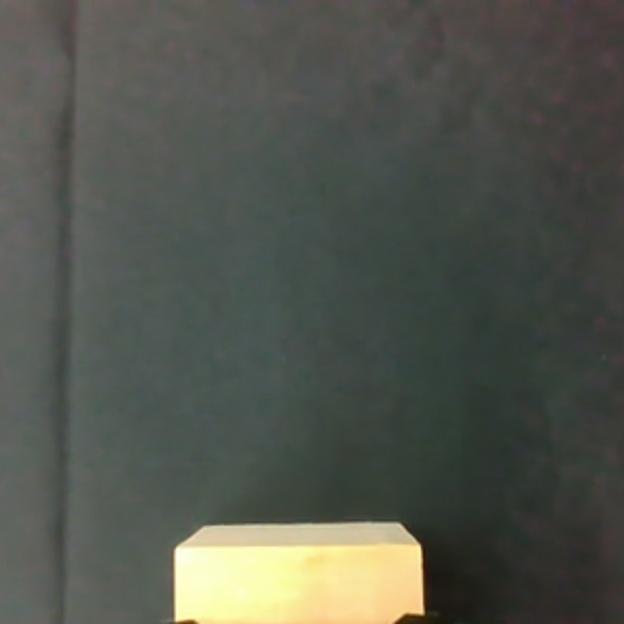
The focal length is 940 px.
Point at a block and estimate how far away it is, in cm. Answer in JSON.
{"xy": [296, 589], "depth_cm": 18.9}
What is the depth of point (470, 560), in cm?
28.7
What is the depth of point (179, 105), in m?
0.30
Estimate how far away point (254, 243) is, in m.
0.30
